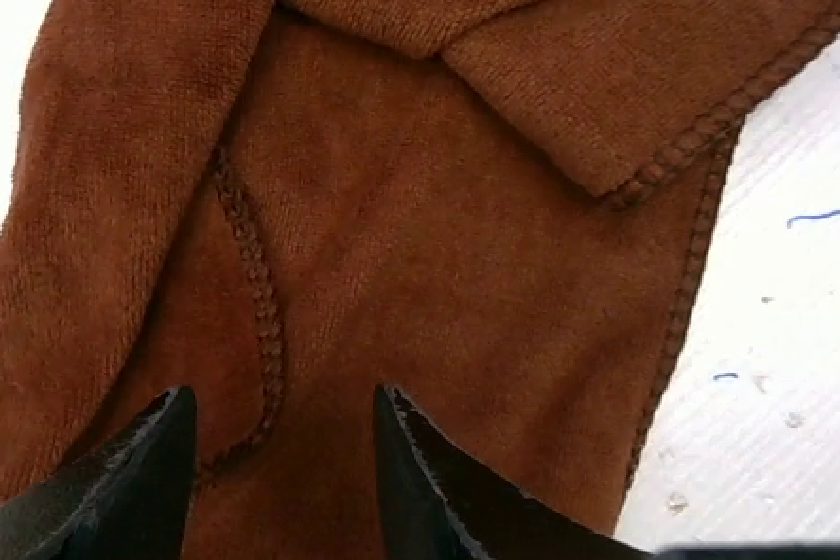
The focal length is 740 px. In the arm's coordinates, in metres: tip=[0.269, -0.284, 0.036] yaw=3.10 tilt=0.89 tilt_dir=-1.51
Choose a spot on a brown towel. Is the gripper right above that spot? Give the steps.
Brown towel: pixel (392, 89)
Spot straight below the gripper: (300, 385)
Offset right in the image ≈ 0.021 m
Offset up in the image ≈ 0.068 m
Image right, in the arm's axes = (cos(yaw), sin(yaw)) = (cos(3.10), sin(3.10)) = (-0.999, 0.042)
Image up, in the arm's axes = (-sin(yaw), cos(yaw)) = (-0.042, -0.999)
Move = offset right × image right + offset up × image up = 0.021 × (-0.999, 0.042) + 0.068 × (-0.042, -0.999) = (-0.024, -0.067) m
Target = tip + move = (0.269, -0.284) + (-0.024, -0.067) = (0.245, -0.351) m
Length of the move = √((-0.024)² + (-0.067)²) = 0.071 m
Lined up (within 0.02 m)? 0.071 ≥ 0.02, so no
